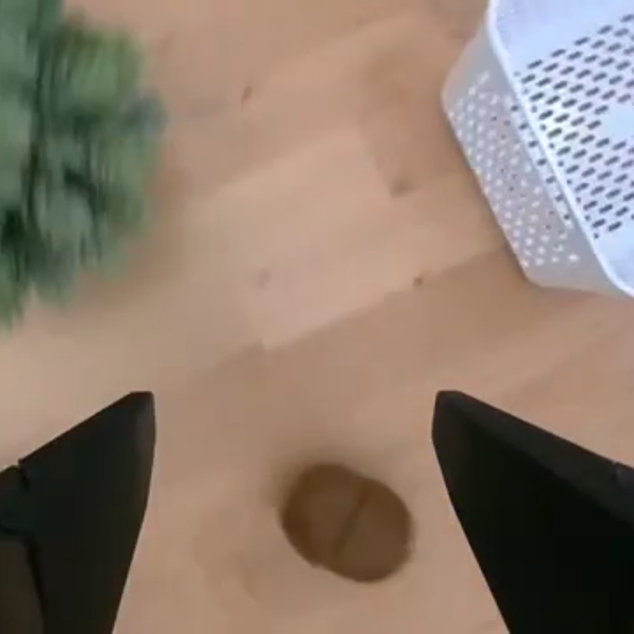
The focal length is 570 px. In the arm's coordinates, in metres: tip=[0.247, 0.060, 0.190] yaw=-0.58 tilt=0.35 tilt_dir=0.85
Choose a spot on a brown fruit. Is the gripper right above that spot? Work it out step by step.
Brown fruit: pixel (349, 525)
Spot straight below the gripper: (248, 358)
Gap right in the picture ≈ 0.055 m
Gap up in the picture ≈ -0.091 m
Picture right, in the arm's axes = (cos(yaw), sin(yaw)) = (cos(-0.58), sin(-0.58)) = (0.836, -0.548)
Picture up, in the arm's axes = (-sin(yaw), cos(yaw)) = (0.548, 0.836)
Move = gap right × picture right + gap up × picture up = 0.055 × (0.836, -0.548) + (-0.091) × (0.548, 0.836) = (-0.004, -0.106) m
Goal = tip + move = (0.247, 0.060) + (-0.004, -0.106) = (0.243, -0.046) m
Distance to move = √((-0.004)² + (-0.106)²) = 0.106 m
Lined up (within 0.02 m)? 0.106 ≥ 0.02, so no
